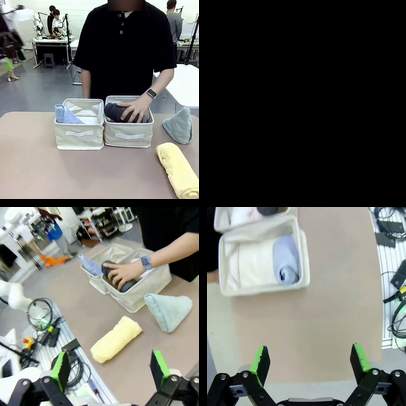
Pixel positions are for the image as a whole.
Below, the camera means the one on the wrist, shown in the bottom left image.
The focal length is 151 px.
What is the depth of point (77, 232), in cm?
343.9
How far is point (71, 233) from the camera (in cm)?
376.6
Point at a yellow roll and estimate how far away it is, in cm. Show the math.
Pixel: (115, 338)
Edge pixels: (94, 358), (135, 321)
Span in pixels = sqrt((135 - 94)**2 + (358 - 321)**2) = 55 px
Actual span ~ 22.3 cm
Distance from the camera = focal length * actual span / span in pixels = 151 * 22.3 / 55 = 61.2 cm
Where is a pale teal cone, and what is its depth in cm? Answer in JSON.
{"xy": [167, 311], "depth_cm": 50.0}
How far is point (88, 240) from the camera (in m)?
3.54
